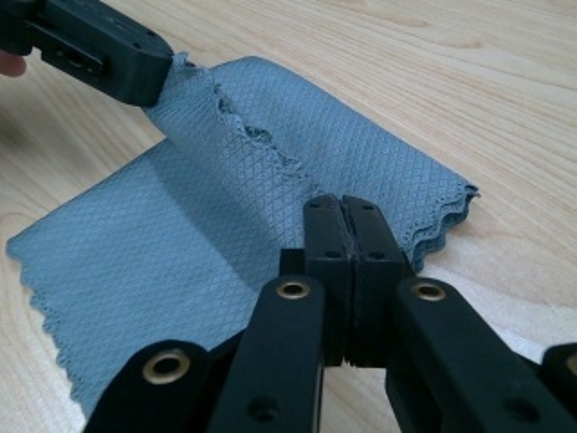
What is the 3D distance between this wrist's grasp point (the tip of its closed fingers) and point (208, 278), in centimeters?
4.5

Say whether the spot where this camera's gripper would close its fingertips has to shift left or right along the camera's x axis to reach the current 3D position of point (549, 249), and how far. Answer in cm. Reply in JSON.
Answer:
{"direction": "right", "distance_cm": 7.6}

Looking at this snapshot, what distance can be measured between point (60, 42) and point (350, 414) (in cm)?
15.0

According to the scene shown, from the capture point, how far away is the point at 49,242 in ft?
0.507

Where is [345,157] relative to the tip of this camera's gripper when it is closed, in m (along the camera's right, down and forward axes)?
(0.007, -0.028, 0.030)

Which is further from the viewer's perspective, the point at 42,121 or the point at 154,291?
the point at 42,121

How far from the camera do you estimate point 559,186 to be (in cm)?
14.5

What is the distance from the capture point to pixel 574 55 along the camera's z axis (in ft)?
0.617

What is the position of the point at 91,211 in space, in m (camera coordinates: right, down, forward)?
(-0.080, -0.002, 0.162)

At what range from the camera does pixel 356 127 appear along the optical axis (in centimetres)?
15.3

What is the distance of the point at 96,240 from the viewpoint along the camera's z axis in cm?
15.1

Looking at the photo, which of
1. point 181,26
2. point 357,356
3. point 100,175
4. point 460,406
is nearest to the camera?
point 460,406

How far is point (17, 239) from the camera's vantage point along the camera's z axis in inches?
6.37

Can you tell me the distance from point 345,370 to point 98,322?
78 millimetres

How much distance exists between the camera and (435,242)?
0.385 ft

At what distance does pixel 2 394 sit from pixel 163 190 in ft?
0.279

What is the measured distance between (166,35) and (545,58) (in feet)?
0.697

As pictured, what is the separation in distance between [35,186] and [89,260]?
0.204ft

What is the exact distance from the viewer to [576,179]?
0.146 metres

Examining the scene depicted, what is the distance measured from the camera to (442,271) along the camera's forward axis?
0.130 meters

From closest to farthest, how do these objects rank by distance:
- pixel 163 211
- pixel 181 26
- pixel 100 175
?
pixel 163 211, pixel 100 175, pixel 181 26

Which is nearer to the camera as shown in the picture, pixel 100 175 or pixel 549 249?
pixel 549 249

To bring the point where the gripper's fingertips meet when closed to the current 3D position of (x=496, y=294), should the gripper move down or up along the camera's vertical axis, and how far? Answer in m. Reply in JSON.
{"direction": "down", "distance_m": 0.019}

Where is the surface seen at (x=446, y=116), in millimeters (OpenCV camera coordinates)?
(71, -45, 174)

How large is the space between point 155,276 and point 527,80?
186 mm

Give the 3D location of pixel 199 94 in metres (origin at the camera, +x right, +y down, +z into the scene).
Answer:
(-0.031, -0.042, 0.137)

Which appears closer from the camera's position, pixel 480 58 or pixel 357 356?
pixel 357 356
